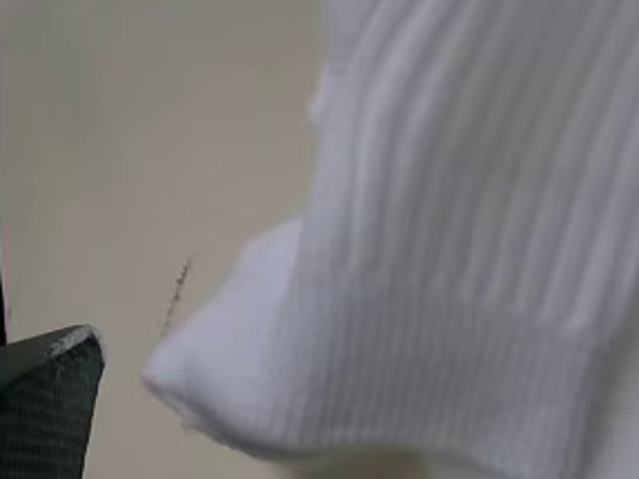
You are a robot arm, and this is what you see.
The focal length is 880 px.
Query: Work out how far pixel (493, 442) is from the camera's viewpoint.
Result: 11.1cm.
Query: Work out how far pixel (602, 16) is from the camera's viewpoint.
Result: 10.3cm.
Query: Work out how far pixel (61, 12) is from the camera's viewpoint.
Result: 25.3cm.
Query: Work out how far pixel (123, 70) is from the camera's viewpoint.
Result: 22.0cm.
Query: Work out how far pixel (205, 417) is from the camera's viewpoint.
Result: 12.4cm.
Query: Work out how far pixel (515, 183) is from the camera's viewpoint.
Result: 10.5cm.
